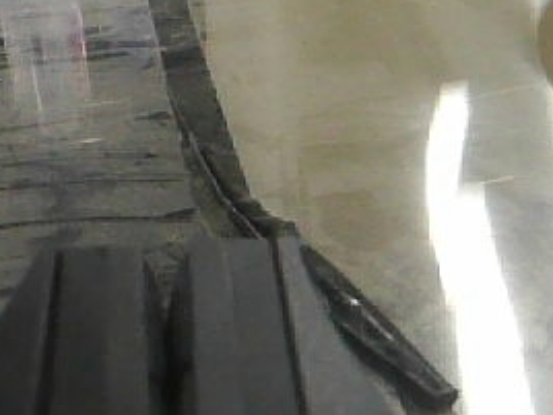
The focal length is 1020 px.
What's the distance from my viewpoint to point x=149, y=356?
~9.4 centimetres
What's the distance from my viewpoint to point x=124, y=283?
~10.3 centimetres
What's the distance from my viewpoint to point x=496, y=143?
~31.1 centimetres
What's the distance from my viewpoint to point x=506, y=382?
~22.9 centimetres
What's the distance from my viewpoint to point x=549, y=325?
~24.3 centimetres
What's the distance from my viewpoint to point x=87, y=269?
~10.5 centimetres
